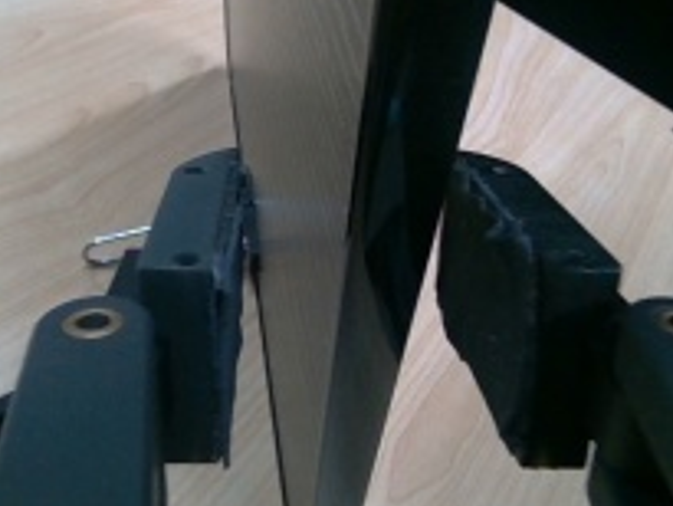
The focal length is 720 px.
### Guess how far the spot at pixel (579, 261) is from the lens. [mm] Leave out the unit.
81

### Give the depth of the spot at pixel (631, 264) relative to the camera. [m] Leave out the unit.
0.441

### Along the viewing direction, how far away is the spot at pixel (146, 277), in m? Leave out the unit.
0.081

